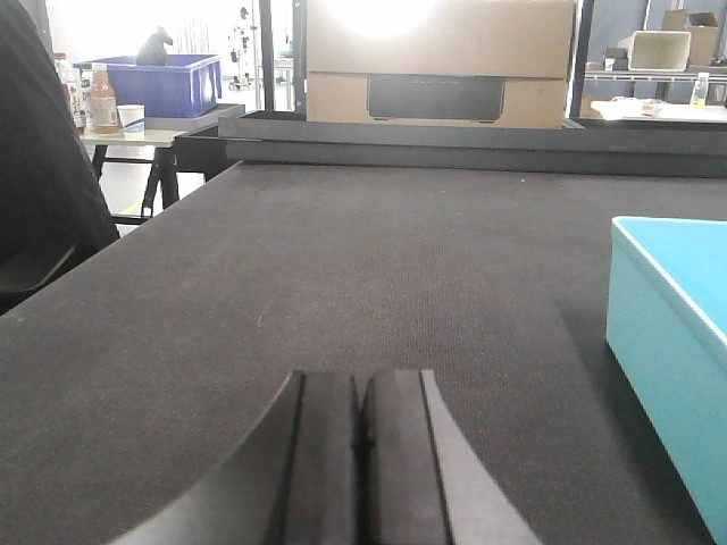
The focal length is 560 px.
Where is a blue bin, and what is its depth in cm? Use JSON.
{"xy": [185, 87], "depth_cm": 159.3}
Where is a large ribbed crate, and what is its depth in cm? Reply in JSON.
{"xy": [667, 295], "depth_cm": 32.5}
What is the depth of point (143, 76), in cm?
155.8
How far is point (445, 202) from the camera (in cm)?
81.5
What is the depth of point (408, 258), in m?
0.618
